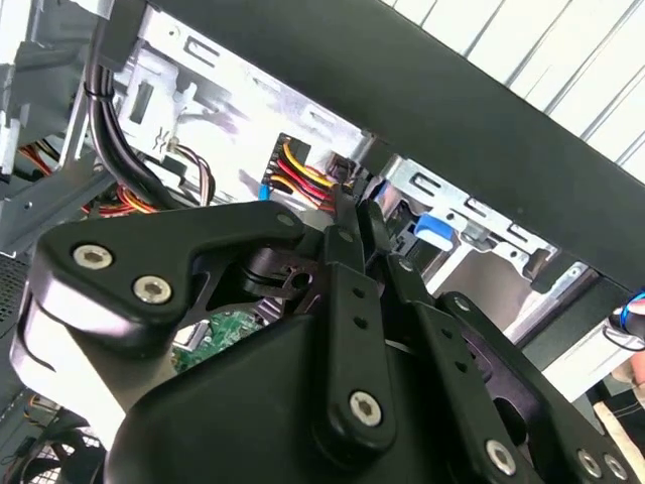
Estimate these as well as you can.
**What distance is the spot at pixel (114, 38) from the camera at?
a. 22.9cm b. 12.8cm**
b

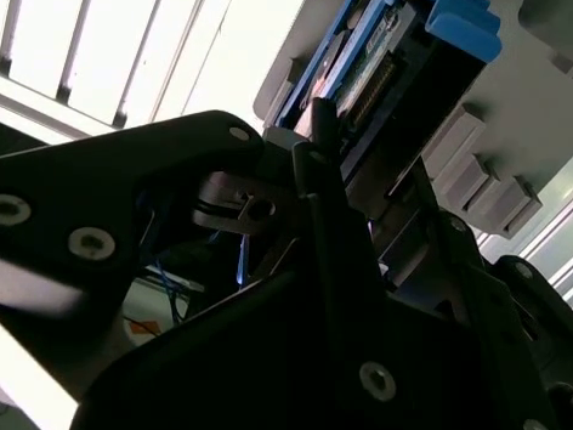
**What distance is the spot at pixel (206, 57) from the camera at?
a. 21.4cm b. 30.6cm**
b

